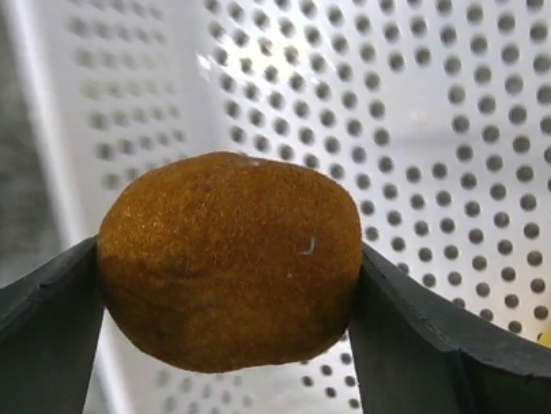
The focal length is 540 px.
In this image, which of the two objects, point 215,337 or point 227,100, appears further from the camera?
point 227,100

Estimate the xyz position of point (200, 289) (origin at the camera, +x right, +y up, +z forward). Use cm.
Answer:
(-1.7, -1.8, 11.8)

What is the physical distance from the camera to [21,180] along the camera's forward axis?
0.960 feet

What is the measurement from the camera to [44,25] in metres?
0.17

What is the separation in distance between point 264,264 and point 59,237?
0.702 feet

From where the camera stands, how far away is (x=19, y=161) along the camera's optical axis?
290mm

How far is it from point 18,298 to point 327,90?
16.8cm

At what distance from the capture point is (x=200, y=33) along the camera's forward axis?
24.0cm

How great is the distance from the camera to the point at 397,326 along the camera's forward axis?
0.10m

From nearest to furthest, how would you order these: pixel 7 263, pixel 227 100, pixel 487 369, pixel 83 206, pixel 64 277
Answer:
pixel 487 369 < pixel 64 277 < pixel 83 206 < pixel 227 100 < pixel 7 263

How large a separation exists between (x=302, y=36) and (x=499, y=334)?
173mm

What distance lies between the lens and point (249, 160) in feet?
0.42

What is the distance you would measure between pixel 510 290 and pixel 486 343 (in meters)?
0.17

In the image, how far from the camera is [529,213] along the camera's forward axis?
22.4cm

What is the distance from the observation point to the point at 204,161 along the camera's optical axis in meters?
0.13

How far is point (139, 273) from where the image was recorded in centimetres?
11.9

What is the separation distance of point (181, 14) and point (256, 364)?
0.557 ft

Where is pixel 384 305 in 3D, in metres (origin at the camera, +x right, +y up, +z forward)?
(0.021, -0.019, 0.104)

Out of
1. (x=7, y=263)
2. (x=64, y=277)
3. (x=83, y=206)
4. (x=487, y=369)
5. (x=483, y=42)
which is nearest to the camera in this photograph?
(x=487, y=369)

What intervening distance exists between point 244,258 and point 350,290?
0.03 meters

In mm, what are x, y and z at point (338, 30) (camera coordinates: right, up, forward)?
(26, 75, 226)

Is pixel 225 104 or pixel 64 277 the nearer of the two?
pixel 64 277

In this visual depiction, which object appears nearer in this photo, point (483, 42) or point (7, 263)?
point (483, 42)
